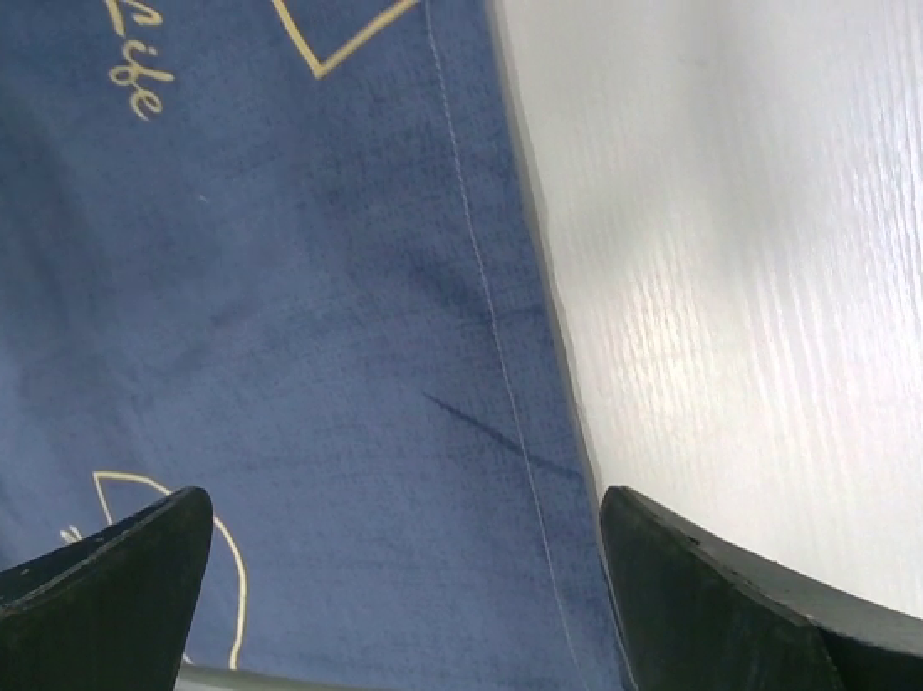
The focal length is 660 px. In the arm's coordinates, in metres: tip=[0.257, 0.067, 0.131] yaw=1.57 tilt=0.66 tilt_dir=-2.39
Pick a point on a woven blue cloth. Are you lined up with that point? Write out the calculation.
Woven blue cloth: pixel (210, 247)
Spot straight below the gripper: (554, 353)
Gap right in the image ≈ -0.162 m
Gap up in the image ≈ 0.025 m
Image right, in the arm's axes = (cos(yaw), sin(yaw)) = (cos(1.57), sin(1.57)) = (0.001, 1.000)
Image up, in the arm's axes = (-sin(yaw), cos(yaw)) = (-1.000, 0.001)
Move = gap right × image right + gap up × image up = -0.162 × (0.001, 1.000) + 0.025 × (-1.000, 0.001) = (-0.025, -0.162) m
New position = tip + move = (0.257, 0.067) + (-0.025, -0.162) = (0.232, -0.095) m
Distance to move = √((-0.025)² + (-0.162)²) = 0.164 m
Lined up (within 0.02 m)? 0.164 ≥ 0.02, so no
